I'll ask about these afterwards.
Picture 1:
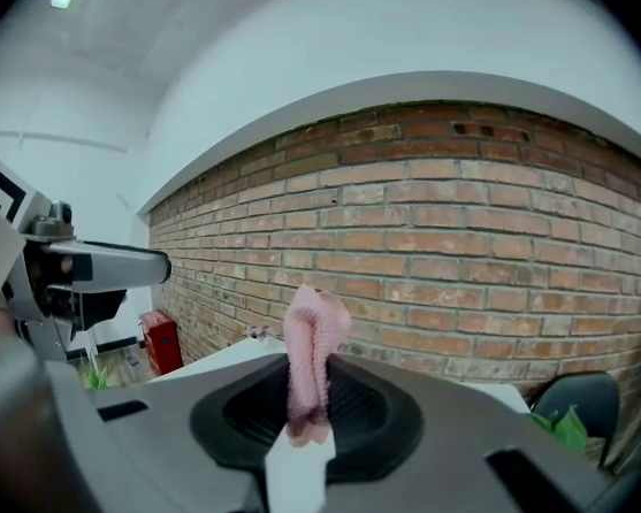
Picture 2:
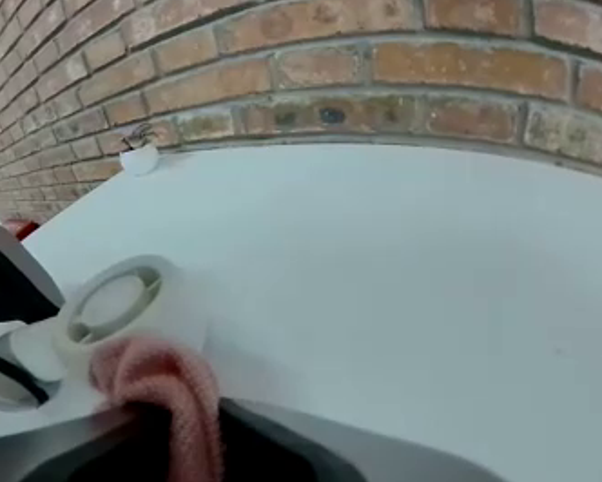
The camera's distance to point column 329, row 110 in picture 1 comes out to 382 millimetres.
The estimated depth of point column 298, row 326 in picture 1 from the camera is 96 millimetres.
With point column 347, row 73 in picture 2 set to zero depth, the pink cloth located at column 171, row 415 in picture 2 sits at -238 millimetres.
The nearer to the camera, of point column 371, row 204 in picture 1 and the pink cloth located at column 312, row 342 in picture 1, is the pink cloth located at column 312, row 342 in picture 1.
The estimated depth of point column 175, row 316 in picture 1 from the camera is 953 millimetres.
